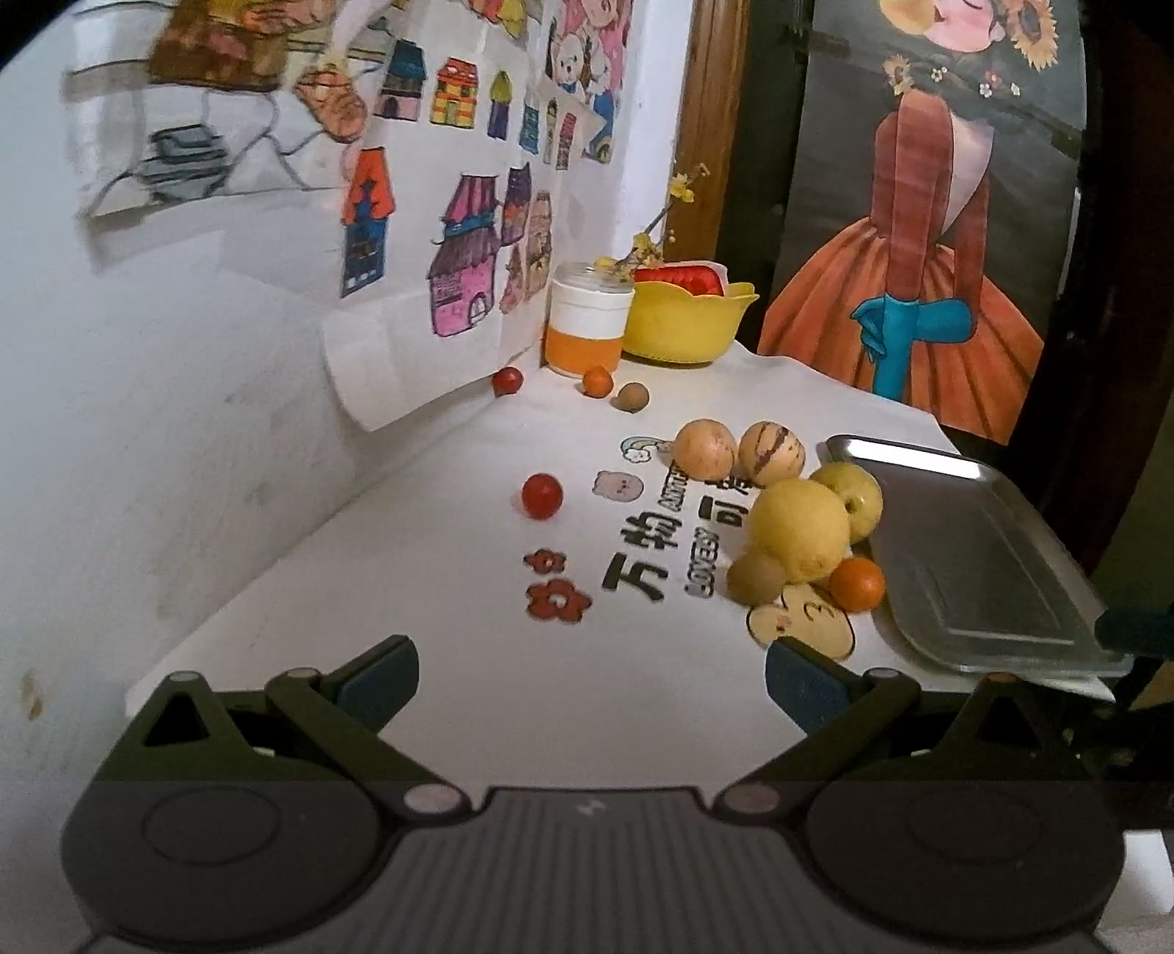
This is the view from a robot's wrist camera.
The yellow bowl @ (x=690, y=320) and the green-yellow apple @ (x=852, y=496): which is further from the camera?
yellow bowl
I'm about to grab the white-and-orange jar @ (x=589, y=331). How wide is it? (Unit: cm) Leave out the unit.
7.9
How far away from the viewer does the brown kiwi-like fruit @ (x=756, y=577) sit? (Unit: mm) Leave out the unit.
263
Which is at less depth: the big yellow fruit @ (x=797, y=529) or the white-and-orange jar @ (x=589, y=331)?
big yellow fruit
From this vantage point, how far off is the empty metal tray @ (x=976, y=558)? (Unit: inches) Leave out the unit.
13.1
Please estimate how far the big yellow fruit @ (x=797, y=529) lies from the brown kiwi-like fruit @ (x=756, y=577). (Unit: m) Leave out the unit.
0.034
